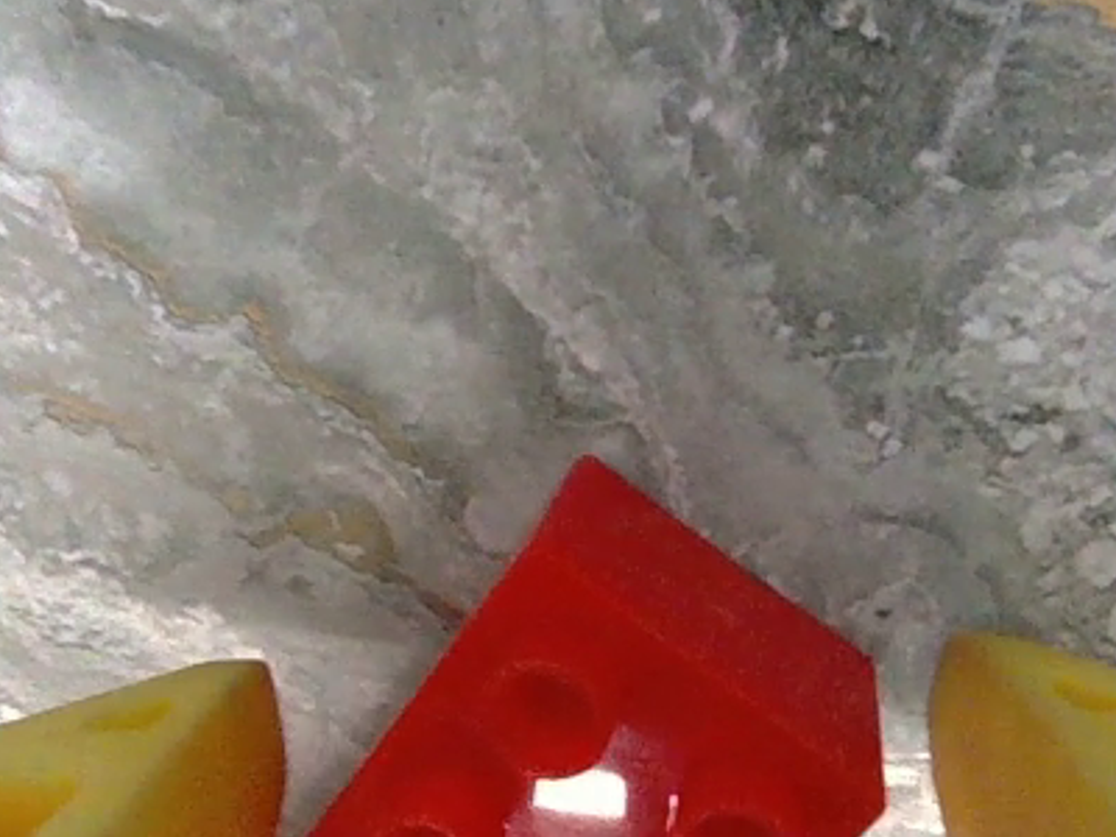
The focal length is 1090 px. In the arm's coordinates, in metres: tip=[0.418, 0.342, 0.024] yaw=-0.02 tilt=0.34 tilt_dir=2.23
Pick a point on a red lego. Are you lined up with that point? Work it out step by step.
Red lego: at (623, 698)
Where the gripper would land: (610, 709)
Error right in the picture ≈ 0.003 m
Error up in the picture ≈ 0.008 m
Picture right, in the arm's axes = (cos(yaw), sin(yaw)) = (cos(-0.02), sin(-0.02)) = (1.000, -0.020)
Picture up, in the arm's axes = (-sin(yaw), cos(yaw)) = (0.020, 1.000)
Move = error right · picture right + error up · picture up = 0.003 · (1.000, -0.020) + 0.008 · (0.020, 1.000) = (0.003, 0.008) m
Goal = tip + move = (0.418, 0.342) + (0.003, 0.008) = (0.421, 0.350) m
Distance to move = √(0.003² + 0.008²) = 0.009 m
Lined up (within 0.02 m)? 0.009 < 0.02, so yes
